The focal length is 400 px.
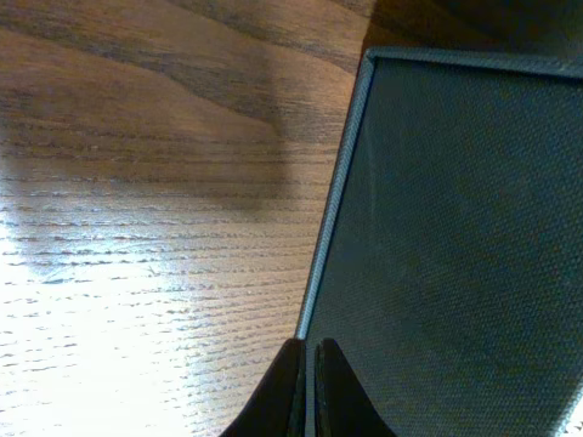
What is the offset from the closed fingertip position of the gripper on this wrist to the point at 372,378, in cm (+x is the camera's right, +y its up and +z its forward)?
(2.0, -1.1, 1.4)

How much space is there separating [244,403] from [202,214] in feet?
0.265

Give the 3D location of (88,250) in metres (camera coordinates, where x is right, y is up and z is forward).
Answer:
(-0.050, -0.008, 0.100)

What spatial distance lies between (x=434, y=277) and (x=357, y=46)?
2.60 inches

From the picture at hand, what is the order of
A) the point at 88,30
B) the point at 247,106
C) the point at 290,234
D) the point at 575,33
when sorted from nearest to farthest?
the point at 88,30 → the point at 247,106 → the point at 290,234 → the point at 575,33

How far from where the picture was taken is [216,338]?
129 millimetres

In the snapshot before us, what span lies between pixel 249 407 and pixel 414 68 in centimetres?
8.3

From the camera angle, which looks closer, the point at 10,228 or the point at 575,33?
the point at 10,228

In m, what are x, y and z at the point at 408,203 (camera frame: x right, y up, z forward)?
(0.029, 0.004, 0.097)

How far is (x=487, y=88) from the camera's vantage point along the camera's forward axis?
78mm

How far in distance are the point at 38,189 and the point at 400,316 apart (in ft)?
0.296

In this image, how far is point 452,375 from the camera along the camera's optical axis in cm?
8.6

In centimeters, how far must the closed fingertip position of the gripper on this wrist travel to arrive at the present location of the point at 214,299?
3.9

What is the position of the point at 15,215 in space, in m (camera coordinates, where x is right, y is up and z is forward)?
(-0.061, 0.001, 0.090)

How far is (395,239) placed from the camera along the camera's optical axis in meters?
0.102

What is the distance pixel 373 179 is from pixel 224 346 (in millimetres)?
74

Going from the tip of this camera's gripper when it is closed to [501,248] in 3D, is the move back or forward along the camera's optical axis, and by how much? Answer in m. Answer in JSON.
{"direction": "back", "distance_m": 0.020}

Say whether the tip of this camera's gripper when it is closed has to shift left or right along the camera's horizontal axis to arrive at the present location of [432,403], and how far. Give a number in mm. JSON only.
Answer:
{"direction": "right", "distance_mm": 30}

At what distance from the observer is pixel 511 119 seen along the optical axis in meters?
0.073

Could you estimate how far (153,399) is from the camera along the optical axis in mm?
128

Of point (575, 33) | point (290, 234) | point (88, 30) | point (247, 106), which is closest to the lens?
point (88, 30)

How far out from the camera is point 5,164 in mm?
85

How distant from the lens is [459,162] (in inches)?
3.31

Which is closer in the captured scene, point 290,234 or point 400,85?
point 400,85

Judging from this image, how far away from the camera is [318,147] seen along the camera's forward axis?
4.60 inches

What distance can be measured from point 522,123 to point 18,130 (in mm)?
100

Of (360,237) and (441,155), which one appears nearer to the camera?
(441,155)
